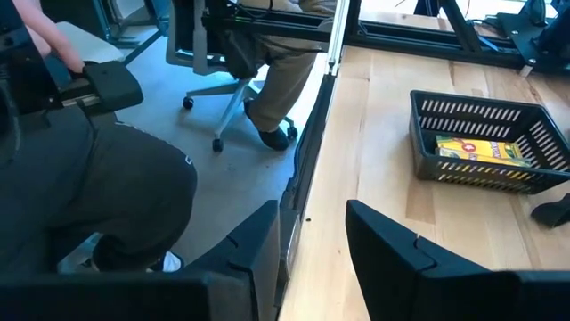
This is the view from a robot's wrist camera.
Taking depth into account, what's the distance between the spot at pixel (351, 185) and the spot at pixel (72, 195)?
52.4 cm
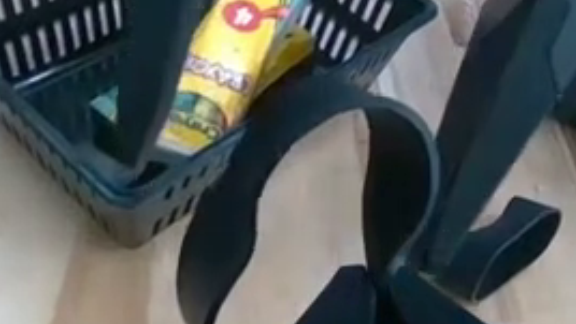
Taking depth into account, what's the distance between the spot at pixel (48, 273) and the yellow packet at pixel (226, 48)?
9.9 cm
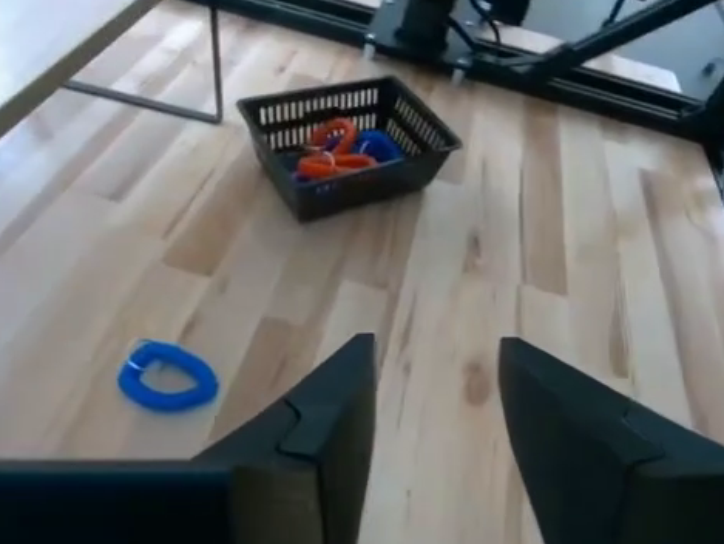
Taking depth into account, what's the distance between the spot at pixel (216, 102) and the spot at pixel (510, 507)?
40.6 cm
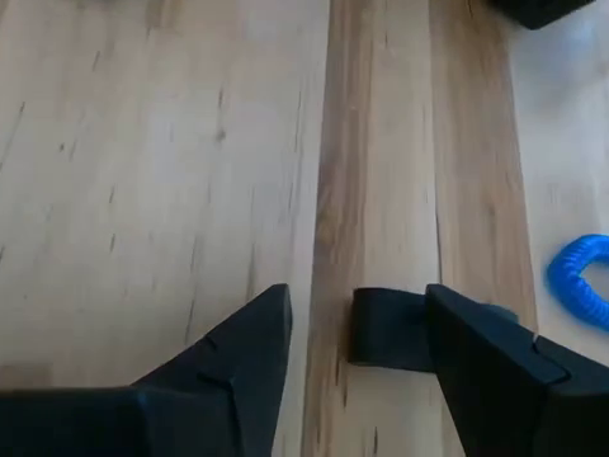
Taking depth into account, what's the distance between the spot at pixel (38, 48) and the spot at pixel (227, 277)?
7.2 cm
